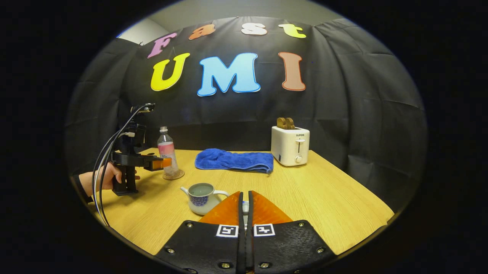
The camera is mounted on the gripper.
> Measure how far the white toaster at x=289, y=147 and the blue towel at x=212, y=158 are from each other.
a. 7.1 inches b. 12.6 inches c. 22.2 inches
b. 12.6 inches
